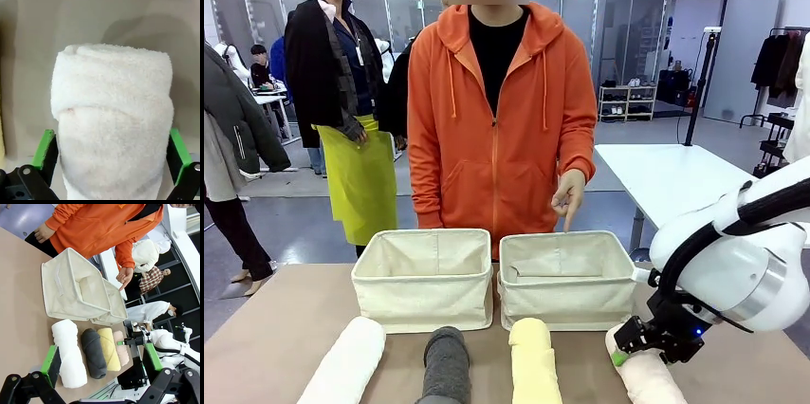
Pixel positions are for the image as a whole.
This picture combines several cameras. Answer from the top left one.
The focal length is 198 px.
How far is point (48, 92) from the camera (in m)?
0.192
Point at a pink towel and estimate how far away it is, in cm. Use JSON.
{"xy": [111, 115], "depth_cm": 9.8}
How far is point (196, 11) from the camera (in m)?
0.127
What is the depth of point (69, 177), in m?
0.109
